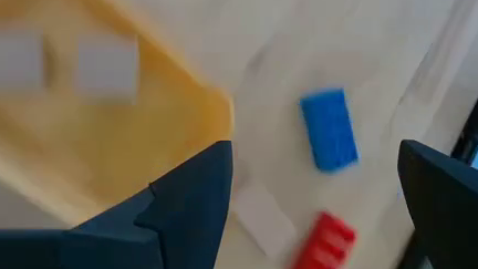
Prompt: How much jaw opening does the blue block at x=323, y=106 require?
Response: 4 cm

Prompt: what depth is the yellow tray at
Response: 22 cm

